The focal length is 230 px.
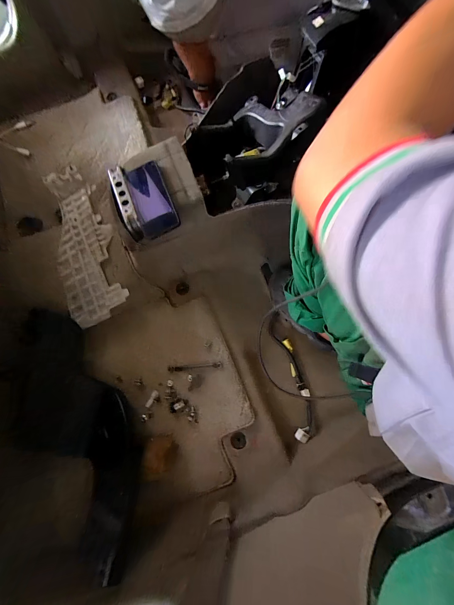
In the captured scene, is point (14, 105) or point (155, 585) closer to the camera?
point (155, 585)

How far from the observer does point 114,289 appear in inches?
23.29

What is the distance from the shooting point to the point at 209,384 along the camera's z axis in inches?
22.19

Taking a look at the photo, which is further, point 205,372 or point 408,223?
point 205,372

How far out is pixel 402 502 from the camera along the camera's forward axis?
0.419m

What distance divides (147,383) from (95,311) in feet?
0.737

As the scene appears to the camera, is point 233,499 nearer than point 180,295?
Yes

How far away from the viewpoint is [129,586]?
39.5cm

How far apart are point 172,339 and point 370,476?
49.5cm

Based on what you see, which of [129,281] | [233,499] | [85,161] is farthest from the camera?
[85,161]

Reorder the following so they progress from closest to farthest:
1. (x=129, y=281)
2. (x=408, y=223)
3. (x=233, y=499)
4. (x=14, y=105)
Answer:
(x=408, y=223) < (x=233, y=499) < (x=129, y=281) < (x=14, y=105)

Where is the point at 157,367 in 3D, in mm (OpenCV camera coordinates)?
(-177, 165, 595)

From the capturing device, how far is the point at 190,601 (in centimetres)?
31.6

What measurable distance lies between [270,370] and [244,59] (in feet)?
2.896

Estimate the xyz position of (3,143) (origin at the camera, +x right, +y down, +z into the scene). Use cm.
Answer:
(-71.0, -50.5, 74.3)

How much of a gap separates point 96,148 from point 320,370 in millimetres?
951

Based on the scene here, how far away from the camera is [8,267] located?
0.579 m

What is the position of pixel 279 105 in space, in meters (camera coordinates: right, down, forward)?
(0.118, -0.441, 0.523)

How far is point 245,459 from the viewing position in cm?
52.4

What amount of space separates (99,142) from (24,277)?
49.4 centimetres

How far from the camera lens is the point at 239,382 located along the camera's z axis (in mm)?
559

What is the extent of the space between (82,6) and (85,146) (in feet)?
1.291

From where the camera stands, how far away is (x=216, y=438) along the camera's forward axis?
1.783 feet
